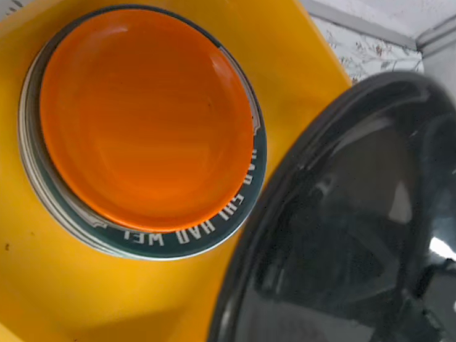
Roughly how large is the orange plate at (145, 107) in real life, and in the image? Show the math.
Real size ≈ 14.9 cm
Edge pixels: (75, 191), (218, 48)
Size in the image = √((218 - 75)² + (191 - 48)²) = 202 px
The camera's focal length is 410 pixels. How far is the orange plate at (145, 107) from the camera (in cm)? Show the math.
Depth = focal length · real size / size in the image = 410 · 14.9 / 202 = 30.2 cm
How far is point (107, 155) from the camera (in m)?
0.279
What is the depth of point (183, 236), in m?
0.306
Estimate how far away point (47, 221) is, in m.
0.295
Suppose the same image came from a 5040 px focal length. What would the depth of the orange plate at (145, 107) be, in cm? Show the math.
Depth = focal length · real size / size in the image = 5040 · 14.9 / 202 = 371.8 cm
